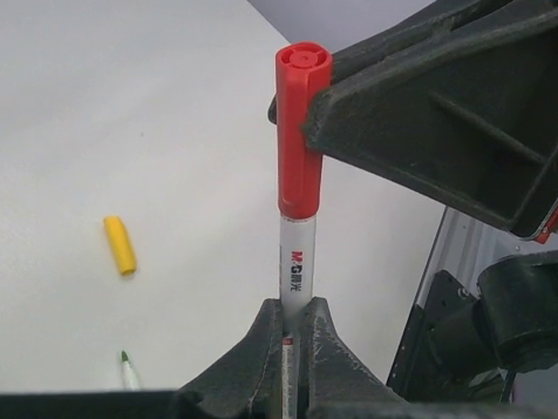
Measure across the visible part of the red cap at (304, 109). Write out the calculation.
Real size ≈ 4.3 cm
Edge pixels: (304, 42), (304, 218)
Size in the image = 218 − 42 = 176 px
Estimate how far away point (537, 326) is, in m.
0.345
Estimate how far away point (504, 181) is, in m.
0.141
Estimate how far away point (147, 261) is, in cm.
32.5
